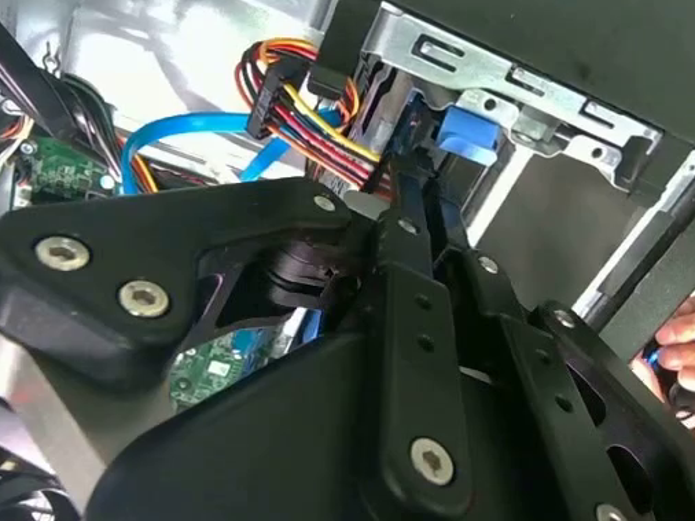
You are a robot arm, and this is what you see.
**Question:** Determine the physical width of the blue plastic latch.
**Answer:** 1.6 centimeters

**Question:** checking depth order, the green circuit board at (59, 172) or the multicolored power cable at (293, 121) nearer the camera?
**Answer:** the multicolored power cable

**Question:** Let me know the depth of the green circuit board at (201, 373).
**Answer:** 38.4 centimeters

